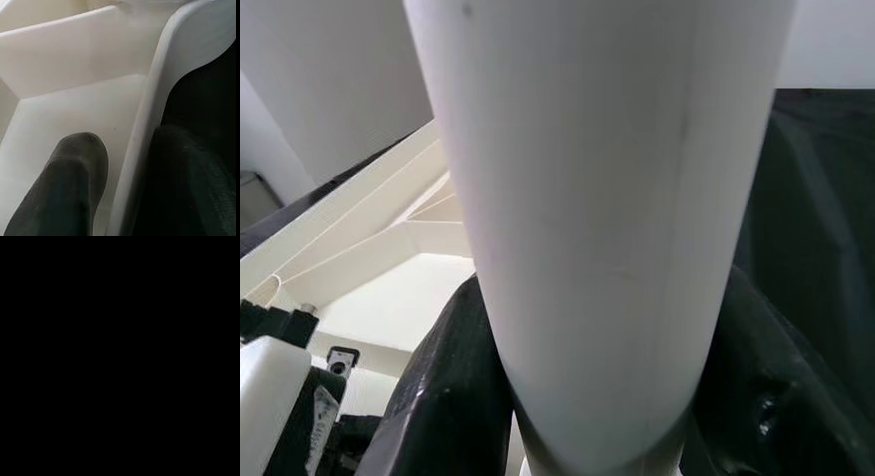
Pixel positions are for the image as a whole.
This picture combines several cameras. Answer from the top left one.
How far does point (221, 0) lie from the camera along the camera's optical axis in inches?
3.40

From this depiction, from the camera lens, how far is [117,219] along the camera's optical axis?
71 millimetres

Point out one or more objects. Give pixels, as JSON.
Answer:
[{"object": "tabletop", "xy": [158, 88]}]

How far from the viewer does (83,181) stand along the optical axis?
67mm

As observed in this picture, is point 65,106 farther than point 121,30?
Yes

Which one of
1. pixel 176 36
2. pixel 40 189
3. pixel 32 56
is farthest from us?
pixel 32 56

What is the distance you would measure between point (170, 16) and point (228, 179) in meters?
0.044

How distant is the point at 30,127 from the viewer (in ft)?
0.424

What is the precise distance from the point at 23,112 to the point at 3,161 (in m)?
0.021

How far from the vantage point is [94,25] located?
100 millimetres

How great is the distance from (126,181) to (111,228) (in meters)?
0.010

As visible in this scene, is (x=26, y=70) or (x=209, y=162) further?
(x=26, y=70)

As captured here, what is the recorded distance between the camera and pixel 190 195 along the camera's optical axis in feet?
0.217

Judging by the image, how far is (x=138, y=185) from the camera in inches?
3.15

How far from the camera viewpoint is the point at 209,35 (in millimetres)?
102

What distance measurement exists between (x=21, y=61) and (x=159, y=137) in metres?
0.062

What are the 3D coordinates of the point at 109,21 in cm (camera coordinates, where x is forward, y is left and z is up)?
(9.7, 0.2, 2.8)

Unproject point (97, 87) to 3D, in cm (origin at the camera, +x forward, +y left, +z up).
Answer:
(13.1, 0.8, 1.2)
